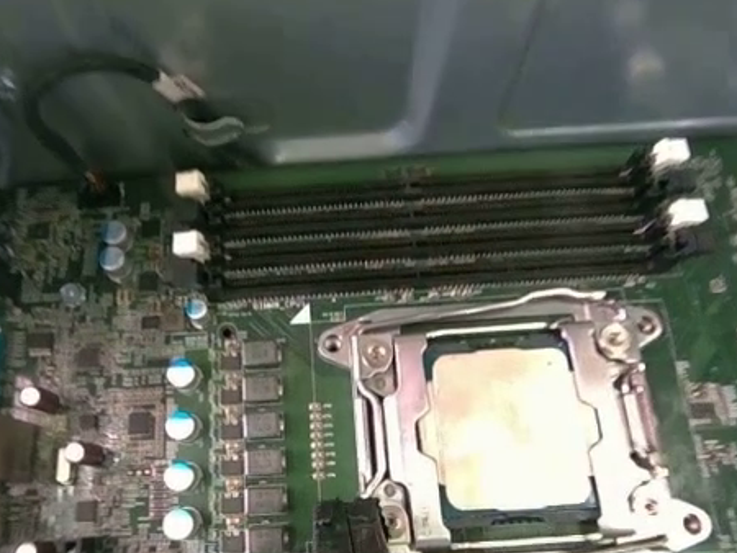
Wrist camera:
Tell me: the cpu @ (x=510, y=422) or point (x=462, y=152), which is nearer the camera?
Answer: cpu @ (x=510, y=422)
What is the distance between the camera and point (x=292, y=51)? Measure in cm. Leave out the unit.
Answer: 17.0
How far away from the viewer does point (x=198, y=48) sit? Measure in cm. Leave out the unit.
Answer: 16.4
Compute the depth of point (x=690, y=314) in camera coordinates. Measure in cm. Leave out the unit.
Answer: 20.5
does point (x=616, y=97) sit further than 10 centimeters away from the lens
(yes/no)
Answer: Yes.
